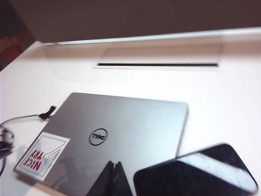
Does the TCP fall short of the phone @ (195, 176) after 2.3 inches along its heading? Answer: yep
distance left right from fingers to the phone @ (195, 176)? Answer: 0.098 meters right
